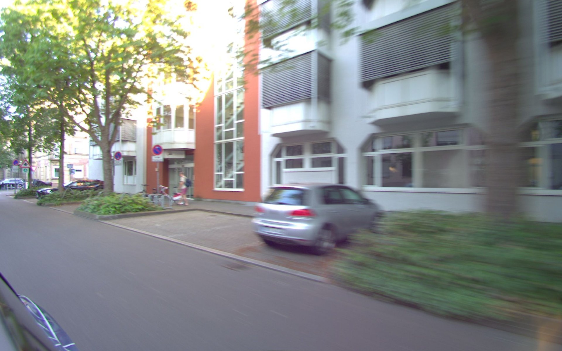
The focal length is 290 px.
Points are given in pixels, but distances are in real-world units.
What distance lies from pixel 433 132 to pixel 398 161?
4204 millimetres

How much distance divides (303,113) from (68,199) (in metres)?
16.3

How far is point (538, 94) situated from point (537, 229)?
6.34 m

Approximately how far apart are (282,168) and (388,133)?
5225mm

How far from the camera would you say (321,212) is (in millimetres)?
5819

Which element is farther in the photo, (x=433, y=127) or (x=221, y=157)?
(x=221, y=157)

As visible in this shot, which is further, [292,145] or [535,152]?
[292,145]

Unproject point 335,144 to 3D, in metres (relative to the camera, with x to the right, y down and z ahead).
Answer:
(2.84, -1.43, 14.26)

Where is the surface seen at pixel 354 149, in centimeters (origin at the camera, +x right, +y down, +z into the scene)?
(303, -95, 1141)

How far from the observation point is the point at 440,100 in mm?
8533

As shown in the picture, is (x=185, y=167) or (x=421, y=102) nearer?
(x=421, y=102)

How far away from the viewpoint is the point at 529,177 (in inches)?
147

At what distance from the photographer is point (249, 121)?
1571cm

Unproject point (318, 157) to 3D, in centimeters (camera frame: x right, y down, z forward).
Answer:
(184, -72, 1279)

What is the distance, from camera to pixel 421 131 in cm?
1010

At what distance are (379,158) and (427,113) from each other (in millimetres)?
2550

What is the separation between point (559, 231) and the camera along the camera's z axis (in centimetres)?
419

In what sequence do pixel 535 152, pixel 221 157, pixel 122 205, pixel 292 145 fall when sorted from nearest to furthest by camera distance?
1. pixel 535 152
2. pixel 122 205
3. pixel 292 145
4. pixel 221 157

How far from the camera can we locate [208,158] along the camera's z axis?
1808cm

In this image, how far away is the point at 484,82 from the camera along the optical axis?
13.3 feet

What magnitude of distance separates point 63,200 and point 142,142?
7.20 metres

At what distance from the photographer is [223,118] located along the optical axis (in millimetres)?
17344

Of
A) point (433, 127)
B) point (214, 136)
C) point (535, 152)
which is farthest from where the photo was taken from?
point (214, 136)
